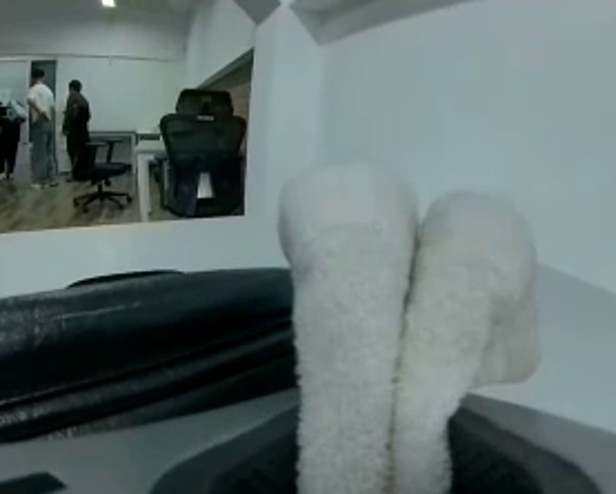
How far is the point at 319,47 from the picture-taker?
132.8 centimetres

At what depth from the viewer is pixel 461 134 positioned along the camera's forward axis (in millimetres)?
713

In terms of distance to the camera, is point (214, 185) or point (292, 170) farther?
point (214, 185)

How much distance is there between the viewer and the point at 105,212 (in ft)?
11.223

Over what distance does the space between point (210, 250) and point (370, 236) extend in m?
0.546

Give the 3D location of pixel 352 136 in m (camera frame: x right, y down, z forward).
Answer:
(0.152, -0.397, 1.163)

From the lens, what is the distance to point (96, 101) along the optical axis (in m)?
4.942

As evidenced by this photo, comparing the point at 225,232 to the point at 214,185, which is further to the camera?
the point at 214,185

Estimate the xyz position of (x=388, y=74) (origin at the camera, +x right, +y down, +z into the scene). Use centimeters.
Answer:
(23.3, -53.8, 94.2)

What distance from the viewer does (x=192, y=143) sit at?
1.997 meters

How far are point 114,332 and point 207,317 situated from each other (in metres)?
0.036

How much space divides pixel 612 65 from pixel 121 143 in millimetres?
6119

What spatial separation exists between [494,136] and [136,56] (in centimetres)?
608.5

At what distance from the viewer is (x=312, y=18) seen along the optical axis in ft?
4.181

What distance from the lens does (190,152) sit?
202.5 centimetres

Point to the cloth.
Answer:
[383,319]

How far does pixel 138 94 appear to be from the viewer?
16.816 ft

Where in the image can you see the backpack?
[72,328]

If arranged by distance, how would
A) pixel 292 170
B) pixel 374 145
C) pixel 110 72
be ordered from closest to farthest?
1. pixel 374 145
2. pixel 292 170
3. pixel 110 72
